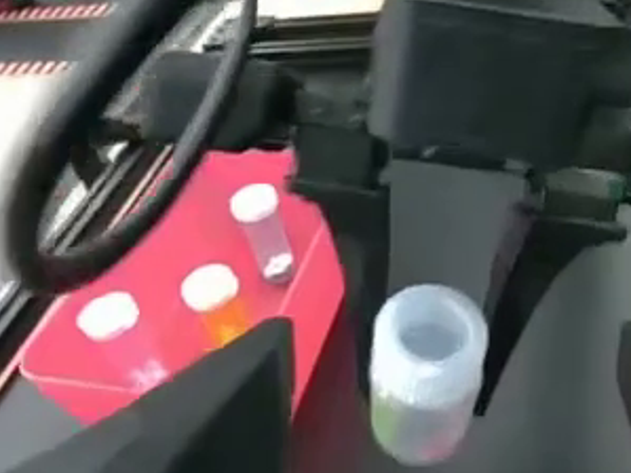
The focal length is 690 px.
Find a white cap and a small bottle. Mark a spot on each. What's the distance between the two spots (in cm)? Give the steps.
White cap: at (212, 284), depth ≈ 35.8 cm
Small bottle: at (427, 357), depth ≈ 19.7 cm
Offset across the image ≈ 10.6 cm
Depth offset = 35.8 - 19.7 = 16.1 cm
Straight-line distance = √(offset across the image² + depth offset²) = √(10.6² + 16.1²) = 19.3 cm
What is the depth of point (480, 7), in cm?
13.4
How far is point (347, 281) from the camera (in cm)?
21.4
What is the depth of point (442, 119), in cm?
14.4
